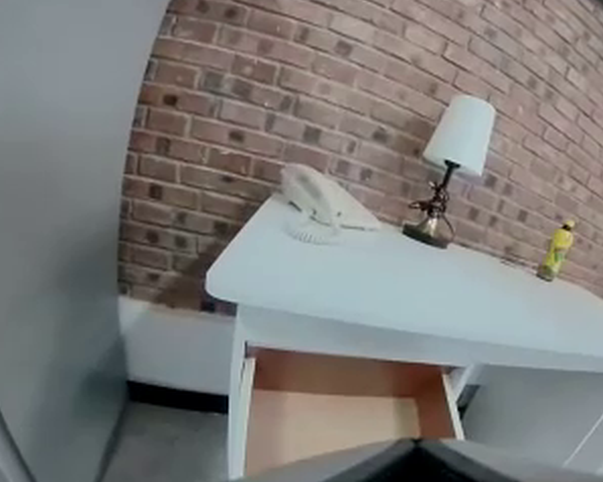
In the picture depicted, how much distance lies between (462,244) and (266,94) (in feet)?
2.34

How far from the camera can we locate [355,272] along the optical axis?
0.38 metres

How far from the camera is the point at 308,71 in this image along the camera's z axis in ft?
2.47

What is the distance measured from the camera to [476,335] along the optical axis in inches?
10.91

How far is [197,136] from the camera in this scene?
79.7 cm

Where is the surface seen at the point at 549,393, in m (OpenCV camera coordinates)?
(0.681, 0.436, 0.596)

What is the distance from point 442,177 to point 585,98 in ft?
2.13

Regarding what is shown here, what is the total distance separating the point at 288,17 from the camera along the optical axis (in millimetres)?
715

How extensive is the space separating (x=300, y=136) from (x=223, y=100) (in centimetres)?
21.0

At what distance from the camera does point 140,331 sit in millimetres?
923

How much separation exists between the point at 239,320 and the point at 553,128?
1.08 meters

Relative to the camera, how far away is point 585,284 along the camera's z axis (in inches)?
36.60

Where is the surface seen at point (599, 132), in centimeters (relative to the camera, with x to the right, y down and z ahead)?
(103.6, -46.7, 75.1)

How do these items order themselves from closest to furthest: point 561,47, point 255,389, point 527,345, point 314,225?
point 527,345 → point 255,389 → point 314,225 → point 561,47

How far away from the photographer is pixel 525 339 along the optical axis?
11.05 inches

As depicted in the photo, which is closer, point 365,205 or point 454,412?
point 454,412

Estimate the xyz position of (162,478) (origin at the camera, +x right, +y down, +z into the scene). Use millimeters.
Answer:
(-441, 625, 728)

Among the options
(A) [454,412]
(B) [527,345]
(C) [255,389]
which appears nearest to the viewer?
(B) [527,345]

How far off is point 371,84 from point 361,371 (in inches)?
27.62

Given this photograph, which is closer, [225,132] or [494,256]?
[225,132]

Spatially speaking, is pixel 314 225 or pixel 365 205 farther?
pixel 365 205

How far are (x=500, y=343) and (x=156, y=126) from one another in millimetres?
878

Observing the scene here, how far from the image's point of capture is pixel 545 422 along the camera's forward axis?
22.60 inches
